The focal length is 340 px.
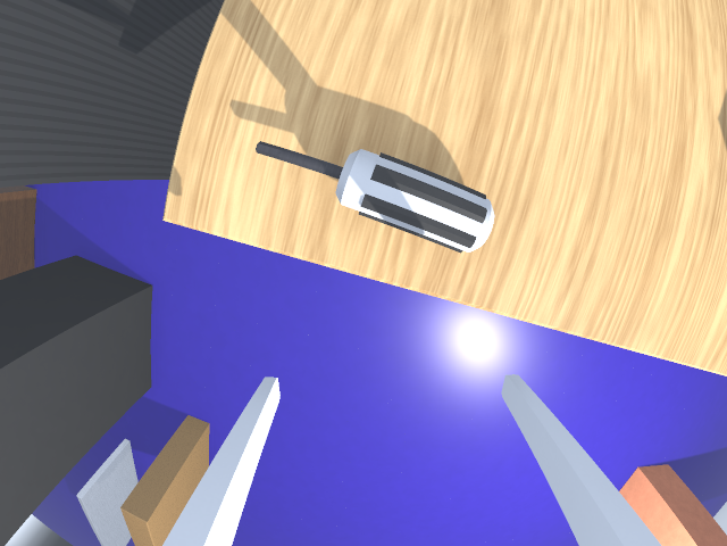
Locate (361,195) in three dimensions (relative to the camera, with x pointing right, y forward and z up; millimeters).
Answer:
(-1, 110, 26)

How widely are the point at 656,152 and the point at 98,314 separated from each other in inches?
46.14

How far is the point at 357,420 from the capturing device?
1202 millimetres

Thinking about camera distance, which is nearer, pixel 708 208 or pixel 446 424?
pixel 708 208

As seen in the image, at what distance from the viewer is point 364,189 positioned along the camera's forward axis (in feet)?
0.358

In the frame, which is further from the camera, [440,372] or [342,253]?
[440,372]

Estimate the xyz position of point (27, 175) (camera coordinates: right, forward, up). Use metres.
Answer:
(-0.254, 0.160, 0.073)

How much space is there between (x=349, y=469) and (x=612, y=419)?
1.242 metres

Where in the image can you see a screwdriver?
[403, 196]

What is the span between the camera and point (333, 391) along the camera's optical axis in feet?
3.849

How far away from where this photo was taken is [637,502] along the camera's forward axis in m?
1.160

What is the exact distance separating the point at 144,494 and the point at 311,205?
121.7 cm

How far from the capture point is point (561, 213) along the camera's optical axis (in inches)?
5.10

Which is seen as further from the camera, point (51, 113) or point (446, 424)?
point (446, 424)

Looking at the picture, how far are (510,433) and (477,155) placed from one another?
55.61 inches

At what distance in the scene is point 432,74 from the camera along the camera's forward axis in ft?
0.388

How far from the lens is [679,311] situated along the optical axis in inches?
5.44

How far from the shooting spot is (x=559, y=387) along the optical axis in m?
1.152
